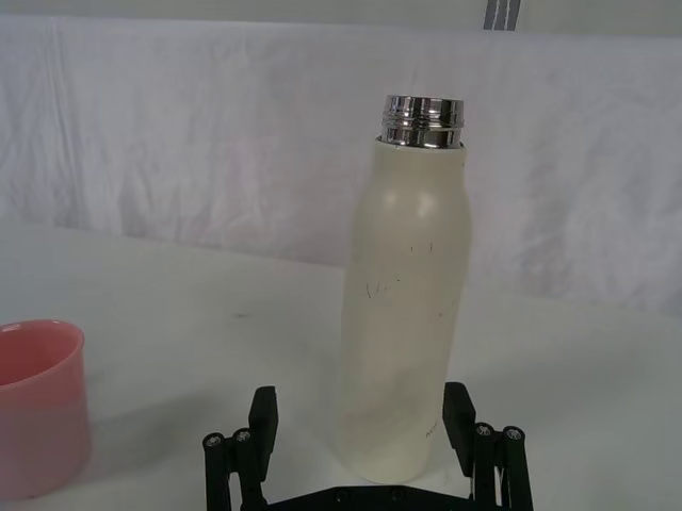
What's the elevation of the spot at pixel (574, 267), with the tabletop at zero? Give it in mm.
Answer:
It's 25 millimeters up.
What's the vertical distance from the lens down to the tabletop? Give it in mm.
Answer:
It's 224 millimeters up.
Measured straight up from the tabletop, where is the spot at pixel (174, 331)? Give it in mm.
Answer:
Its height is 0 millimeters.
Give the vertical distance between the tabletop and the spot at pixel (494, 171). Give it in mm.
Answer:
Its height is 145 millimeters.
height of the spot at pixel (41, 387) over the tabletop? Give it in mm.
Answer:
Its height is 76 millimeters.
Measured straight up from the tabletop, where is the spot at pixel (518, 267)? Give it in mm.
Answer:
It's 15 millimeters up.
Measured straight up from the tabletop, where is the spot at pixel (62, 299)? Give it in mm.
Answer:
It's 0 millimeters up.
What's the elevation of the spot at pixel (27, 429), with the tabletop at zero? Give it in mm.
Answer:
Its height is 52 millimeters.
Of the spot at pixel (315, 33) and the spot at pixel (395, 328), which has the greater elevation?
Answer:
The spot at pixel (315, 33) is higher.
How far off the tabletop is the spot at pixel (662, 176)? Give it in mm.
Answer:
It's 157 millimeters up.
